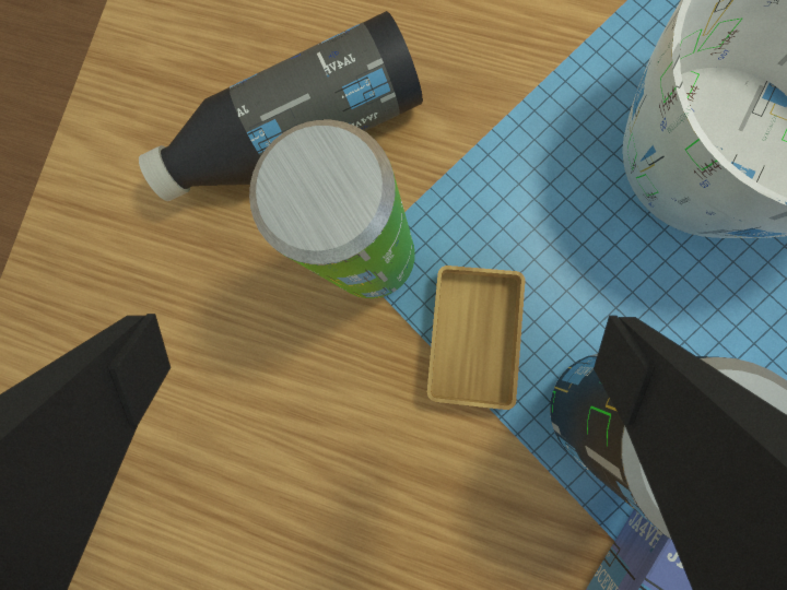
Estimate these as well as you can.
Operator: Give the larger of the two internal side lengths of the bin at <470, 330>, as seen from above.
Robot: 2.9 inches
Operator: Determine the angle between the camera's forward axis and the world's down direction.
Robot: 8°
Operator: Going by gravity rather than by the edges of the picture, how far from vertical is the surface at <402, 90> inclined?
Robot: 27°
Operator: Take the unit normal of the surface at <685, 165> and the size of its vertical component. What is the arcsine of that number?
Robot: 5°
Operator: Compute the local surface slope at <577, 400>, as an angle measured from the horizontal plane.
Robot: 90°
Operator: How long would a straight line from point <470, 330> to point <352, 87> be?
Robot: 6.0 inches
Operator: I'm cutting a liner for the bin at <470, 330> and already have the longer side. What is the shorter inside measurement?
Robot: 1.8 inches
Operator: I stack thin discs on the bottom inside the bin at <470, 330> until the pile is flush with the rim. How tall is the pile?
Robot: 0.6 inches
